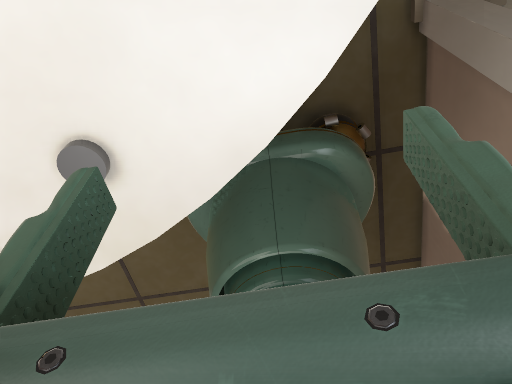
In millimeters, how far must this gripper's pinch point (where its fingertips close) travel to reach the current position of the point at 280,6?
202

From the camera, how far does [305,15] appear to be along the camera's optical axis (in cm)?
31.1

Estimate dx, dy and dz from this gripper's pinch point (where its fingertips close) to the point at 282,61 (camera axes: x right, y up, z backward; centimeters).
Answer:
(2.4, 9.4, -17.8)

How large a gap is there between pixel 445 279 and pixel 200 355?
38 mm

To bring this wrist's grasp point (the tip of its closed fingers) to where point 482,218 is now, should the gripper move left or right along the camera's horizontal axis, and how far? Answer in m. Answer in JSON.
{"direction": "right", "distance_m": 0.053}

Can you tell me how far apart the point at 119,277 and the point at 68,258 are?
57.41 inches

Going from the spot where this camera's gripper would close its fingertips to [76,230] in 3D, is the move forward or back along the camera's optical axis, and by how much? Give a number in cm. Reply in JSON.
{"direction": "back", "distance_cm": 2.2}

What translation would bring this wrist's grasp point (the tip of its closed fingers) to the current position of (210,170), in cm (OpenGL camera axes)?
(-4.0, 0.9, -23.3)

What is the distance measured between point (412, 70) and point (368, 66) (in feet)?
0.383

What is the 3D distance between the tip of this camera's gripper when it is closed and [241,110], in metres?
0.209

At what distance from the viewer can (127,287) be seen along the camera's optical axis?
1514 mm

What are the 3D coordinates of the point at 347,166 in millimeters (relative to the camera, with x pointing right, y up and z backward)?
(208, 58, -934)

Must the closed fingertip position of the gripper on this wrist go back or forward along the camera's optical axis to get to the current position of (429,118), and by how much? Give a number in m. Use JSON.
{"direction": "back", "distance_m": 0.022}

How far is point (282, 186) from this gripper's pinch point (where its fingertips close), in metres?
0.677

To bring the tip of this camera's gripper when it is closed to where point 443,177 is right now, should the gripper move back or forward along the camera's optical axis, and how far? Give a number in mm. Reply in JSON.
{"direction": "back", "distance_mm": 42}

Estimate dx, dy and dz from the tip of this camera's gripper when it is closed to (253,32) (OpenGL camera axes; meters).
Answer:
(0.000, 0.112, -0.166)

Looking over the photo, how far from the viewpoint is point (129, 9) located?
30.9 centimetres

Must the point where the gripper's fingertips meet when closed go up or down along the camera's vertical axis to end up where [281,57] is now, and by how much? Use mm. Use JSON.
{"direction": "up", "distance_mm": 96}

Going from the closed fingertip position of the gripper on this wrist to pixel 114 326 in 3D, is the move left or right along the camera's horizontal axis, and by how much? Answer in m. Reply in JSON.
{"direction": "left", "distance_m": 0.021}

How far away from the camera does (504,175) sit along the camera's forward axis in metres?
0.100
